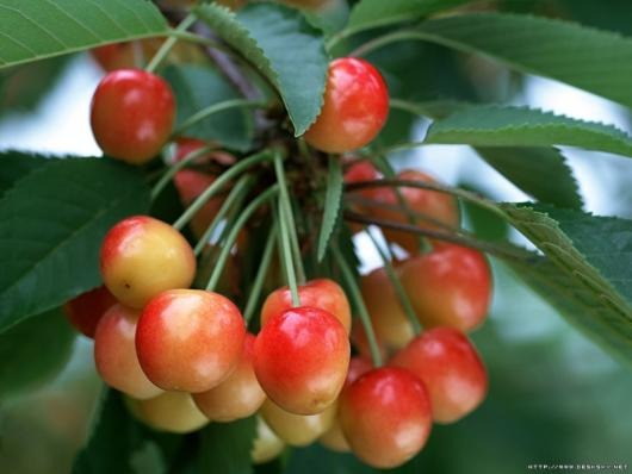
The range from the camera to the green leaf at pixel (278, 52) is 12 inches.
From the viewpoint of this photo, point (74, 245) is 12 inches away.
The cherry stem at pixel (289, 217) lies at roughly 12 inches from the camera.
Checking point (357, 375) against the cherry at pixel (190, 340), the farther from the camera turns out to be point (357, 375).
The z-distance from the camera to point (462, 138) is 12 inches.
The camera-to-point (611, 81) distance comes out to 13 inches.
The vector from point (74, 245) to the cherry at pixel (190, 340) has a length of 2 inches.
